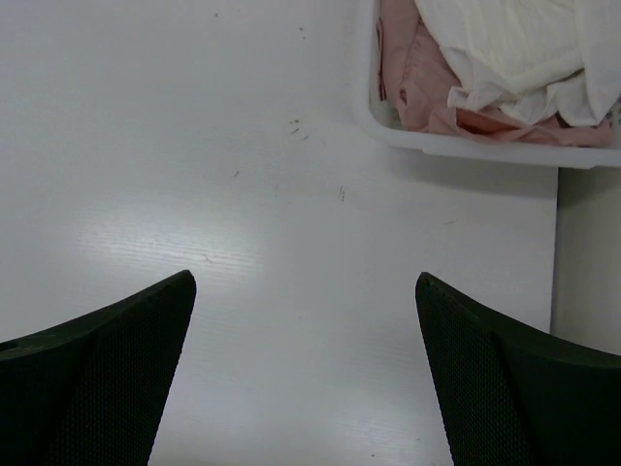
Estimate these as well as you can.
**Question:** Camera-to-spot at pixel (380, 151) range in mm?
**Answer:** Maybe 421 mm.

**Question:** what depth is the spot at pixel (102, 20) at
I need it in mm.
**Answer:** It's roughly 451 mm from the lens.

**Question:** camera to the spot at pixel (458, 254) distance pls
I need it in mm.
**Answer:** The camera is 404 mm from the spot at pixel (458, 254).

